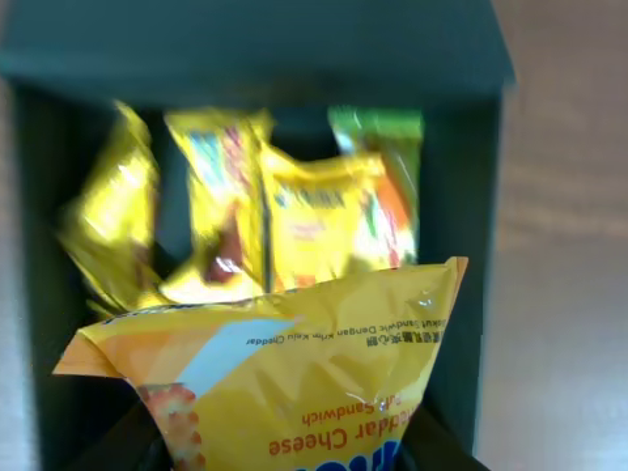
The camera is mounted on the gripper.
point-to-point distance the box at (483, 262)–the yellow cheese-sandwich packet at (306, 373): 0.15 m.
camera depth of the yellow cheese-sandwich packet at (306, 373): 0.06 m.
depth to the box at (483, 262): 0.19 m.
